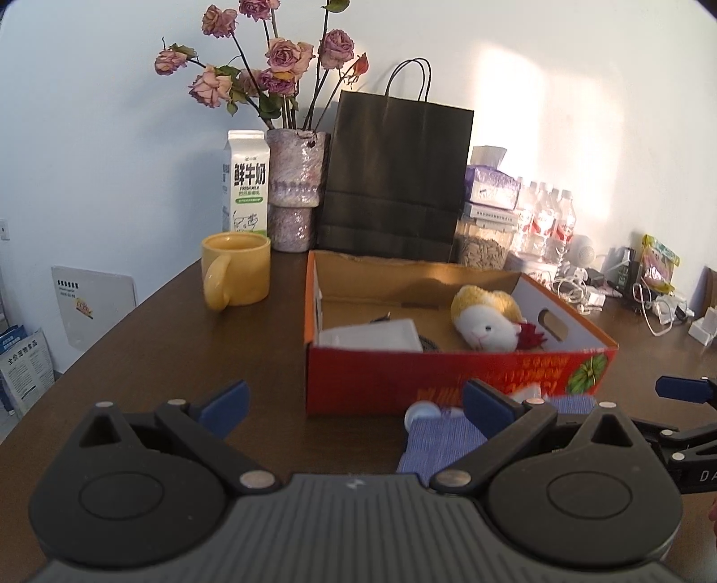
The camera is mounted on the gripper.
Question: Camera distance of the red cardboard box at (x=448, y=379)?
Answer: 25.6 cm

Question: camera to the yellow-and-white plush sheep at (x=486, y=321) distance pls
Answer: 36.0 cm

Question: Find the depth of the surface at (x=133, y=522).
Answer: 3.8 cm

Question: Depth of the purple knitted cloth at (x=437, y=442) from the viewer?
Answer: 22.5 cm

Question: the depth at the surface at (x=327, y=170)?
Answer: 59.4 cm

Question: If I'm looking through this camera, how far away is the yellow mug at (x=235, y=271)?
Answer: 39.7 cm

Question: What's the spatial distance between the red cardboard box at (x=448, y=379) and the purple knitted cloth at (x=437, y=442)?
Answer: 5.3 cm

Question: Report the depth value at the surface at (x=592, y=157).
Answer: 62.6 cm

